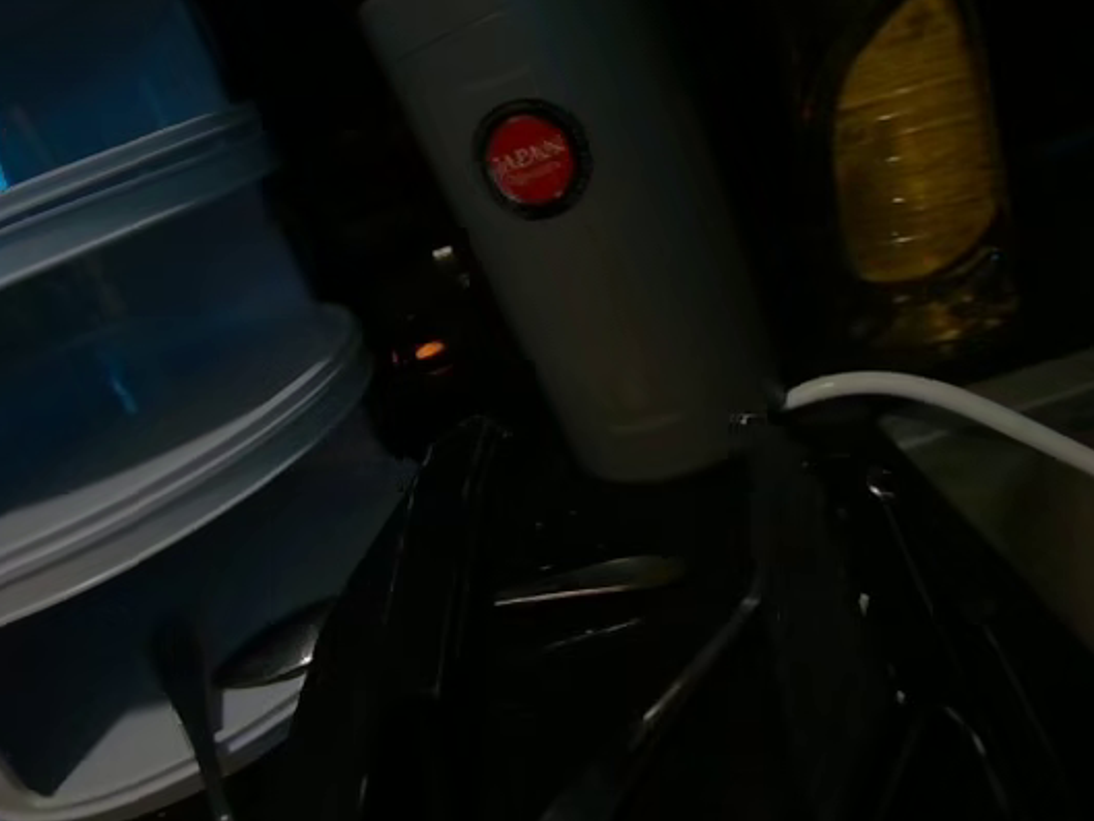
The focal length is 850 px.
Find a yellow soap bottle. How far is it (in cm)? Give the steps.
Position in the image: (919, 141)
Endpoints: (797, 112), (988, 87)
Size in the image = √((988 − 797)² + (112 − 87)²) = 193 px
True size ≈ 8.5 cm
Distance = focal length × true size / size in the image = 850 × 8.5 / 193 = 37.4 cm
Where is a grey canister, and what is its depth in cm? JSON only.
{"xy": [578, 245], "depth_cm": 34.4}
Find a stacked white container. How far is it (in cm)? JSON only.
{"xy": [63, 369], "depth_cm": 41.6}
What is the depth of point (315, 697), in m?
0.067
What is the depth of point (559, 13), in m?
0.316
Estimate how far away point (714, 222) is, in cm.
36.3
